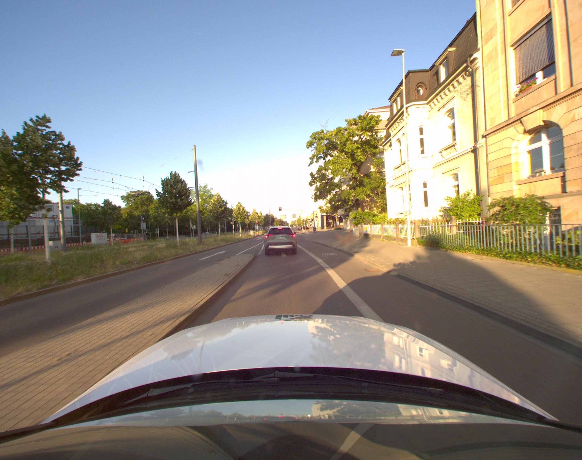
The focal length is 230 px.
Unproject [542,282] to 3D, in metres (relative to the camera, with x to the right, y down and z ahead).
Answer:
(5.10, 1.06, 4.67)

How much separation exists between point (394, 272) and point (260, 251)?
9.79 metres

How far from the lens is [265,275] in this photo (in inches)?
295

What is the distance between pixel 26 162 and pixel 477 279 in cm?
1415

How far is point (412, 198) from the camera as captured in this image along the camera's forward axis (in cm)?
1684

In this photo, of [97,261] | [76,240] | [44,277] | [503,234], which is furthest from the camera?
[76,240]

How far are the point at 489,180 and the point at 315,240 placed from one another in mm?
16250

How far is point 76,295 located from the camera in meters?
5.96

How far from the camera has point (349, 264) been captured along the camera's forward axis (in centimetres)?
907

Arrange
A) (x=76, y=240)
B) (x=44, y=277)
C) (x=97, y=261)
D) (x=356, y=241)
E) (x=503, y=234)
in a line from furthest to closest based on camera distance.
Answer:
1. (x=76, y=240)
2. (x=356, y=241)
3. (x=97, y=261)
4. (x=503, y=234)
5. (x=44, y=277)

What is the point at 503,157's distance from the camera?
10.7 metres

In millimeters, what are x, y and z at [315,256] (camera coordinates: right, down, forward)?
(1253, 1355, 11982)

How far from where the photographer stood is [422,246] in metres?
11.3

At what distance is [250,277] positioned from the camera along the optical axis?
7.28 meters

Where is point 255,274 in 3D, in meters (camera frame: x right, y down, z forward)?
(-1.20, 1.47, 7.71)

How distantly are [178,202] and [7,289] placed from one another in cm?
1218

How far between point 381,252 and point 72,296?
11.1m

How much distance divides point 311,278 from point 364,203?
1070 inches

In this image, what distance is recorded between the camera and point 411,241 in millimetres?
12249

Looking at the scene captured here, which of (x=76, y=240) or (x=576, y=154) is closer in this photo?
(x=576, y=154)

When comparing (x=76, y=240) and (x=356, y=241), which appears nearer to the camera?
(x=356, y=241)

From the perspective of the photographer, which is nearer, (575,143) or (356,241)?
(575,143)

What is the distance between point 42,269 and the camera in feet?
25.1
